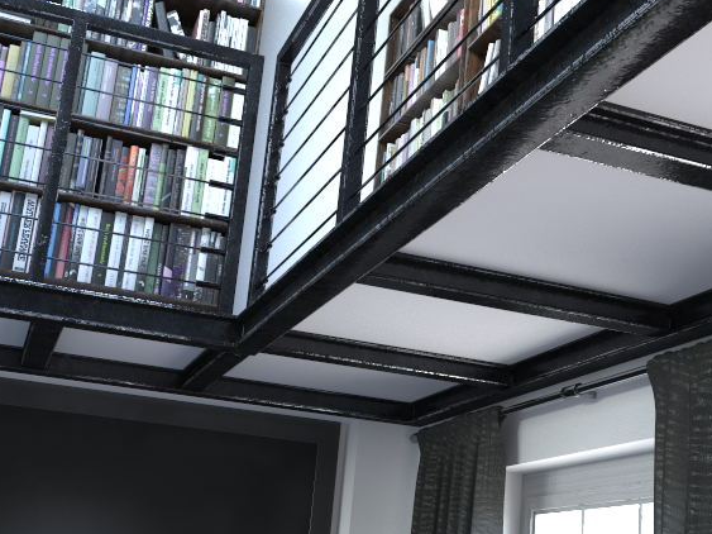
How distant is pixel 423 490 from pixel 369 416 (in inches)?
16.9

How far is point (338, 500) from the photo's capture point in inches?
172

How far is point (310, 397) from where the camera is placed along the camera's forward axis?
421cm

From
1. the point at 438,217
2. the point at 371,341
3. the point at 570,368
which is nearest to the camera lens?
the point at 438,217

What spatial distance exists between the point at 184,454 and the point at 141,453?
0.15m

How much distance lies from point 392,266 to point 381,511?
1966 mm

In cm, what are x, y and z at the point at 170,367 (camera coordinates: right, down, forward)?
(-65, 36, 403)

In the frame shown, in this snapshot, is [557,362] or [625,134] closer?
[625,134]

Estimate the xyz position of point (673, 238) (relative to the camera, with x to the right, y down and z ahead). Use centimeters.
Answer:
(64, -6, 223)

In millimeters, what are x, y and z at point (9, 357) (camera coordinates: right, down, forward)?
(-1167, 308, 3908)

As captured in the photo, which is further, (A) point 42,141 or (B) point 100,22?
(A) point 42,141

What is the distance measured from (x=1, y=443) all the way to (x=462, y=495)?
5.33 feet

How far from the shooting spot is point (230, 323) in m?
3.28

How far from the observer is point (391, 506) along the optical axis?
4.26 metres

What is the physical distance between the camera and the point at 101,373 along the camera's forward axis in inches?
157

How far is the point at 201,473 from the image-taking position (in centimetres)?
418

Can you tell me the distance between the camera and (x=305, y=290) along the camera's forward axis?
8.46ft

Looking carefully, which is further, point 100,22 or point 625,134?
point 100,22

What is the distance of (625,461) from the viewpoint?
10.3 ft

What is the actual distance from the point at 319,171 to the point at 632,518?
2016mm

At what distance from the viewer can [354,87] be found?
2544 mm

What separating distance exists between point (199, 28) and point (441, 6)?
2.94 ft

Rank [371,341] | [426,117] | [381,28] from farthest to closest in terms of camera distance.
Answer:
[381,28] > [426,117] > [371,341]
